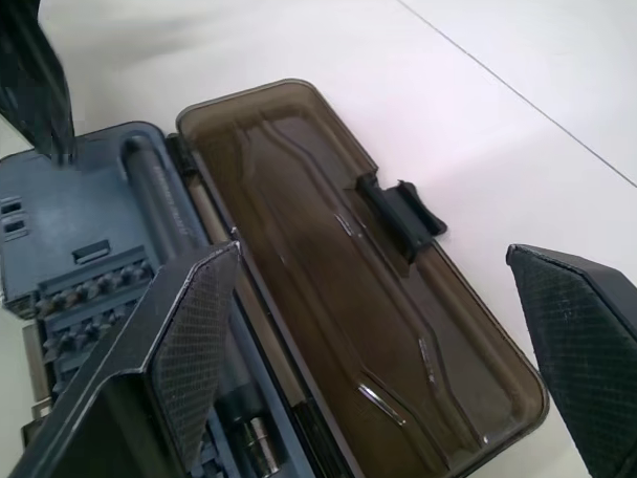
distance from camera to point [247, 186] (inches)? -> ~8.3 in
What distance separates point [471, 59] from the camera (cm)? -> ~30.5 cm
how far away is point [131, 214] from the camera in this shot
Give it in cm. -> ~17.9 cm
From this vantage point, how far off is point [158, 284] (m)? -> ~0.072 m
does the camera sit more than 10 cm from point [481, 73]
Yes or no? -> Yes
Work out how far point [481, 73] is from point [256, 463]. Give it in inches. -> ~11.2 in
